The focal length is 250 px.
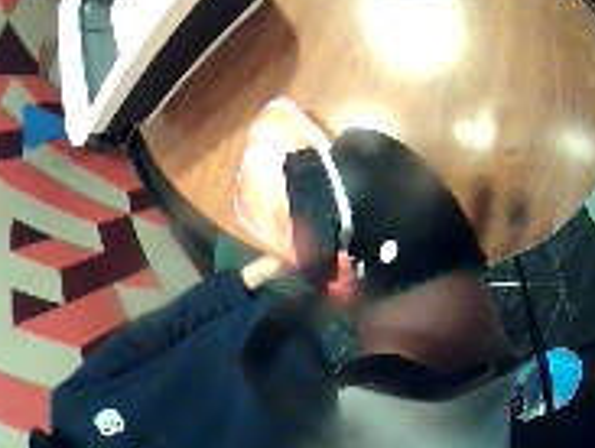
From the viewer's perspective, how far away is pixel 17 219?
92.2cm

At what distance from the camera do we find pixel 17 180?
1013 mm

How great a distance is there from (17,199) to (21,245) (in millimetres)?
387

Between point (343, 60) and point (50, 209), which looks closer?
point (343, 60)

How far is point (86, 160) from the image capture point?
1586 mm

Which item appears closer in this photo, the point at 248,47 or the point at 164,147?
the point at 248,47

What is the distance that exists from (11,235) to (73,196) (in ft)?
1.875

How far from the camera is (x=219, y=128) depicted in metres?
0.263

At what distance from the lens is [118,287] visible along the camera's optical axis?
116.8 centimetres

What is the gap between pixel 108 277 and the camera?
1.170 metres

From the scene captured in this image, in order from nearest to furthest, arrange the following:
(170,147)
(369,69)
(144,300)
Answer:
1. (369,69)
2. (170,147)
3. (144,300)

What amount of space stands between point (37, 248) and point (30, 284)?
0.863 ft

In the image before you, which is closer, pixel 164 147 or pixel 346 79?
pixel 346 79

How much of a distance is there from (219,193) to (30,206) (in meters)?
1.734

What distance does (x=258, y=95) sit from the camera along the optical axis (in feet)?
0.764

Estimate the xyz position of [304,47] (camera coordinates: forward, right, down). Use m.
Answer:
(0.200, 0.013, -0.162)

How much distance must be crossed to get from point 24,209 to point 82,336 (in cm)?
95.5

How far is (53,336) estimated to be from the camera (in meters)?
0.732

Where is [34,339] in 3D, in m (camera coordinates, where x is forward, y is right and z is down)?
(0.654, -1.036, 0.570)

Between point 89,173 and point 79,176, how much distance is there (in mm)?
104

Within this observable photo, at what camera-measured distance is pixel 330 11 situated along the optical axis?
0.596 feet

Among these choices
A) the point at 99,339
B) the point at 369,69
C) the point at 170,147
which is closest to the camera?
the point at 369,69

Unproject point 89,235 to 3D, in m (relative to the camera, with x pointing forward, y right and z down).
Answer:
(1.264, -1.293, 0.131)
